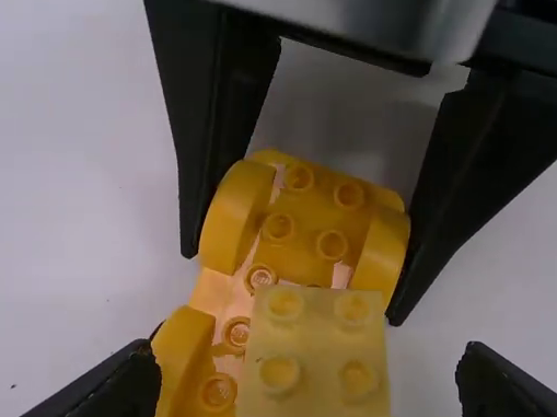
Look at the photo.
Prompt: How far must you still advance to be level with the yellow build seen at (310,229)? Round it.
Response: 4 centimetres.

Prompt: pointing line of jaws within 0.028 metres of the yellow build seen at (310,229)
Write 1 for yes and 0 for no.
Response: 1

